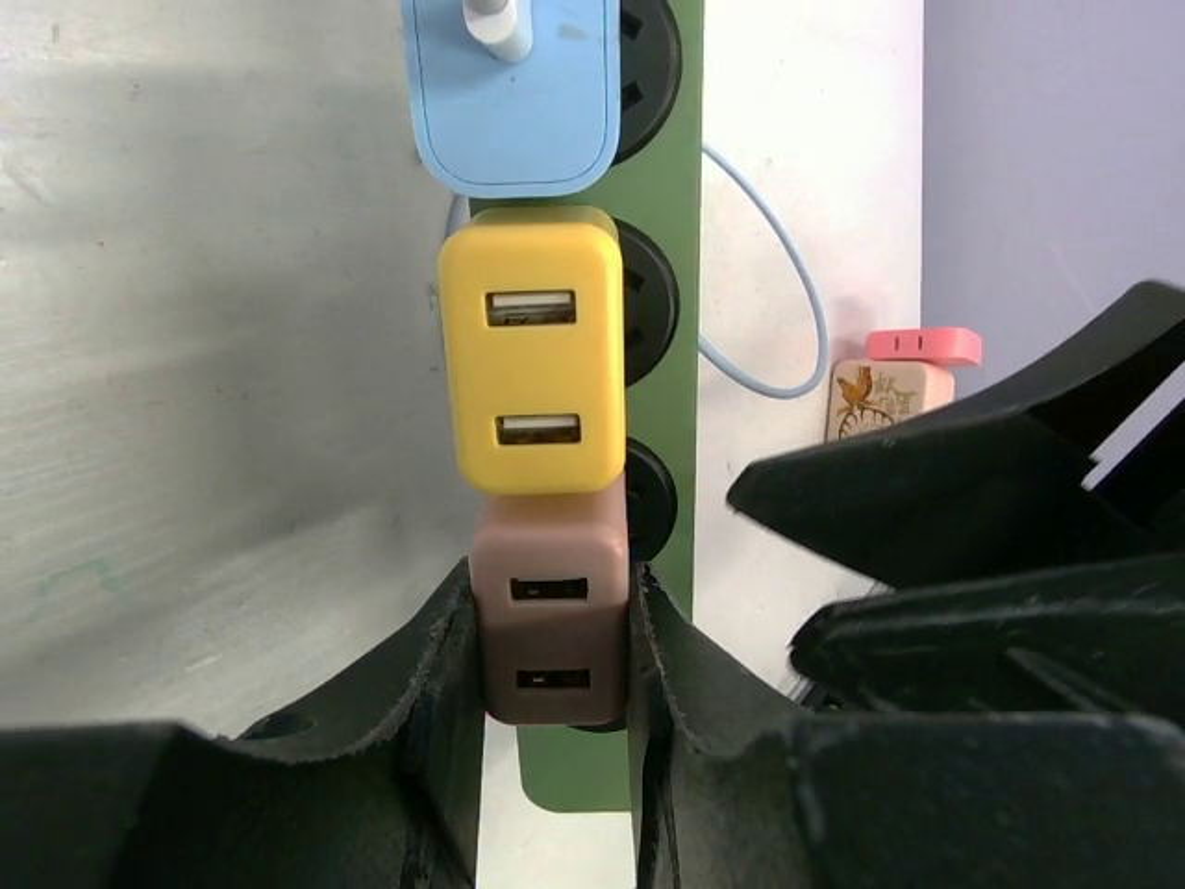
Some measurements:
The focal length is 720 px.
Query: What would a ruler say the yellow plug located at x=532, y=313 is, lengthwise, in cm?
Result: 4.2 cm
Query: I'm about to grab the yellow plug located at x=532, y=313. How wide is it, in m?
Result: 0.025 m
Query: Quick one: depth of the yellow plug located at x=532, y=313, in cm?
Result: 10.2 cm
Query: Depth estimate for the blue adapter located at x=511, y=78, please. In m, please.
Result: 0.092 m
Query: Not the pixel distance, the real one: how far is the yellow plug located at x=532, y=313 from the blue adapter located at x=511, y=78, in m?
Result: 0.030 m
